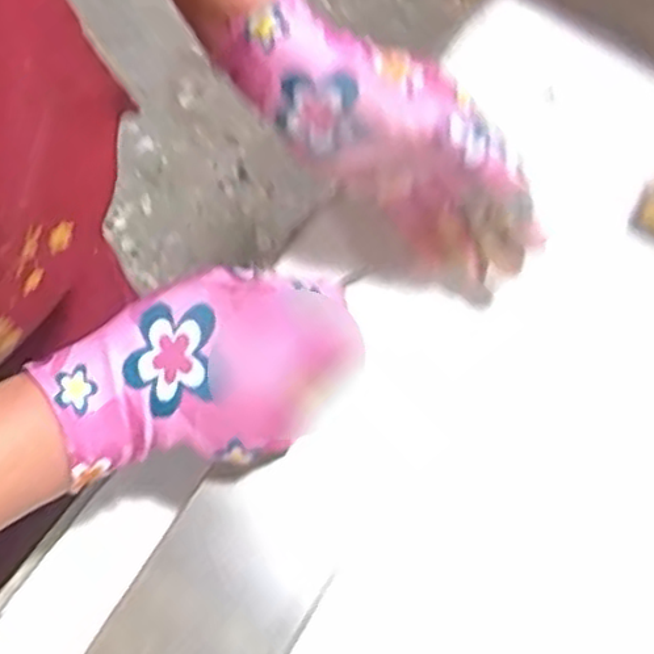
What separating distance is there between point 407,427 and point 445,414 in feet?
0.087

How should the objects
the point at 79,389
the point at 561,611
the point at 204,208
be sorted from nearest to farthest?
the point at 79,389 → the point at 561,611 → the point at 204,208

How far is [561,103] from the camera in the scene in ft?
1.801

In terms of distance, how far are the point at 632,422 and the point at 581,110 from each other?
0.644 feet

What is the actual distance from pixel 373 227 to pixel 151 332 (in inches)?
7.02

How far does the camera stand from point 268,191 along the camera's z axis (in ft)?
4.899

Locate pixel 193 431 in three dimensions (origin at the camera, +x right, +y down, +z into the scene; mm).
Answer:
(-57, 44, 353)

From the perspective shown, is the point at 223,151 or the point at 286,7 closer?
the point at 286,7

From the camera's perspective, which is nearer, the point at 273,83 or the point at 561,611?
the point at 273,83

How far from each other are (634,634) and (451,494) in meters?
0.126

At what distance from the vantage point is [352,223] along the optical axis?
490mm

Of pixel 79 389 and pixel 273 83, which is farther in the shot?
pixel 273 83

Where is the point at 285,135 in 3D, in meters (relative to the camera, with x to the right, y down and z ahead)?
(-0.021, -0.093, 0.402)

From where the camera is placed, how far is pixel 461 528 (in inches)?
21.88

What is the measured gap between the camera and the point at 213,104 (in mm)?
1543

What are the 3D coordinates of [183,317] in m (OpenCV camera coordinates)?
(-0.061, -0.004, 0.348)

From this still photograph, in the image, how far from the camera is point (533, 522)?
1.795 feet

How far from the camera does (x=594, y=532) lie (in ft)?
1.765

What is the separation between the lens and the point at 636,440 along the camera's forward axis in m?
0.540

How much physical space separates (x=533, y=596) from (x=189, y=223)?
1051 mm

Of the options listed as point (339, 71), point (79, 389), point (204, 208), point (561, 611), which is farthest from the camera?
point (204, 208)

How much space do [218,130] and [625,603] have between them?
120.7cm

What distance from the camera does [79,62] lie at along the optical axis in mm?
273
